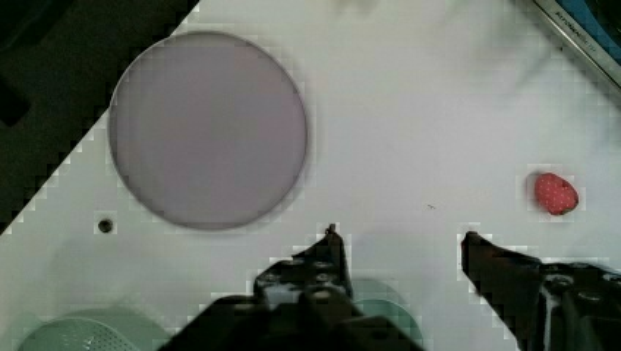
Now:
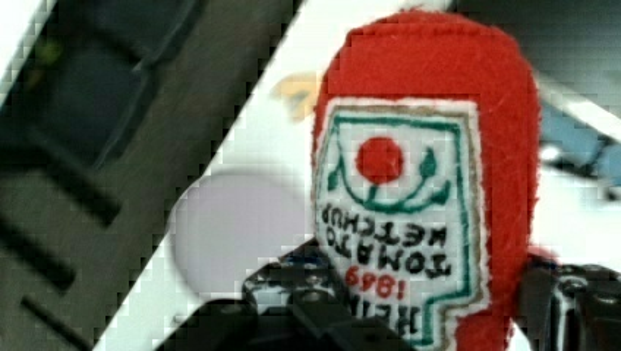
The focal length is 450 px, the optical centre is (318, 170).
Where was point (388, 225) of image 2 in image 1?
out of view
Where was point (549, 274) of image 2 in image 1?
on the gripper
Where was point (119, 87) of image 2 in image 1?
hidden
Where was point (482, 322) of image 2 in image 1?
moved
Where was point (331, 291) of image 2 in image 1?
on the gripper
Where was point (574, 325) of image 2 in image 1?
on the gripper
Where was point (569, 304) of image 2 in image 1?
on the gripper
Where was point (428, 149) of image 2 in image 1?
out of view
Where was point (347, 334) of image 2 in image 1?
on the gripper
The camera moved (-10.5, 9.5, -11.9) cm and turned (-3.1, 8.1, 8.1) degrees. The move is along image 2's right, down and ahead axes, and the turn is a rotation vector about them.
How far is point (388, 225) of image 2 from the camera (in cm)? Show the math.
Match in image 1: out of view, so can't triangulate
Estimated depth ≈ 13.0 cm
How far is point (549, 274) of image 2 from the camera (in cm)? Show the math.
Match in image 1: it moves with the camera, so can't triangulate
Estimated depth ≈ 12.7 cm
